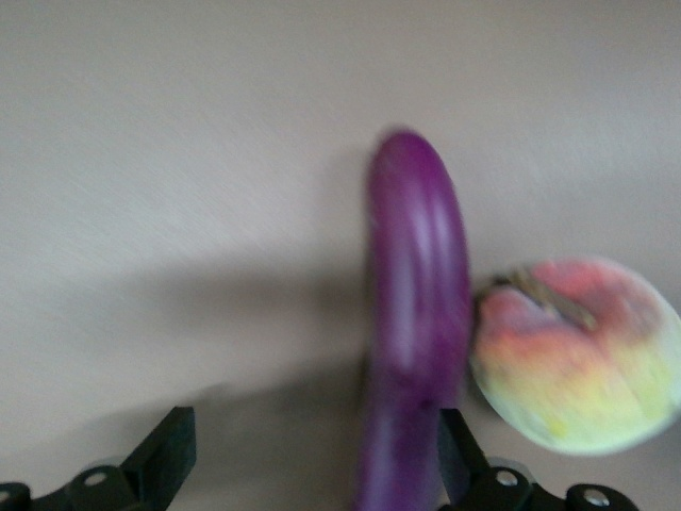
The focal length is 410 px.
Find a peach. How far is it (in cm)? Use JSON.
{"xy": [576, 353], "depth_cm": 15.3}
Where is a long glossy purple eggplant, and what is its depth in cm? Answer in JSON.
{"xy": [421, 293], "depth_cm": 14.9}
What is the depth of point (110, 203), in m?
0.166
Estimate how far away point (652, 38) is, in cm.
23.3
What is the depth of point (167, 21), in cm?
17.1
